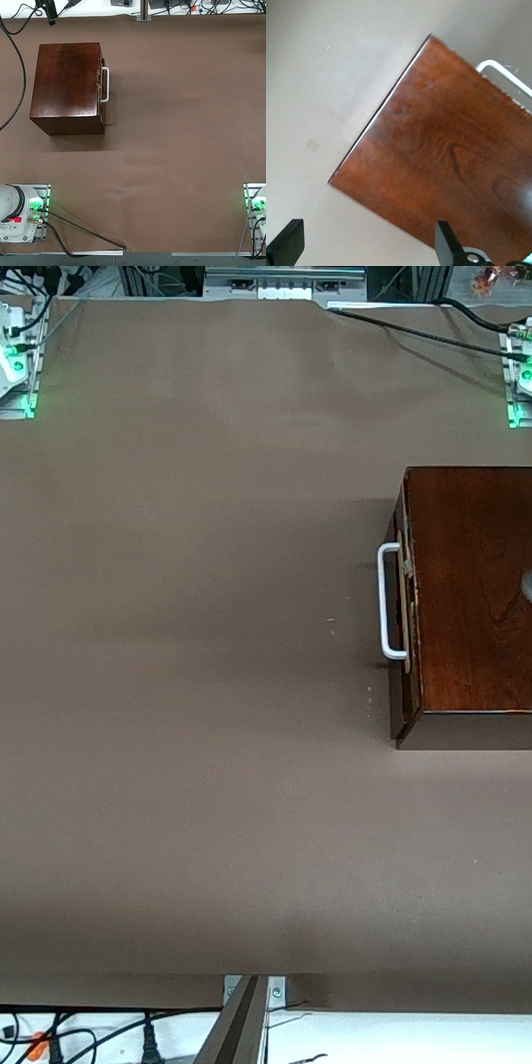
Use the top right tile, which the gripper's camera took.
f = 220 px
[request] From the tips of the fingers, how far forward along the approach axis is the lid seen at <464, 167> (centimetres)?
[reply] 16.5 centimetres
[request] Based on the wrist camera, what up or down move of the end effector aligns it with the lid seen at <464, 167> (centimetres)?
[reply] Up: 0.9 centimetres
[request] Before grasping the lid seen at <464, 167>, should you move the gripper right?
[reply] Yes
